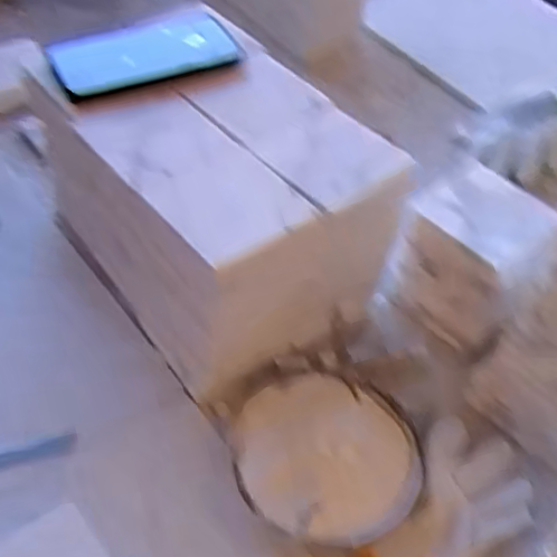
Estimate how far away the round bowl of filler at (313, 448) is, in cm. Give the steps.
Opposite edges: (233, 460), (422, 460)
Actual size ≈ 15.2 cm
Size in pixels = 422 - 233 = 189 px
Focal length ≈ 710 px
Depth = focal length * actual size / size in pixels = 710 * 15.2 / 189 = 57.1 cm
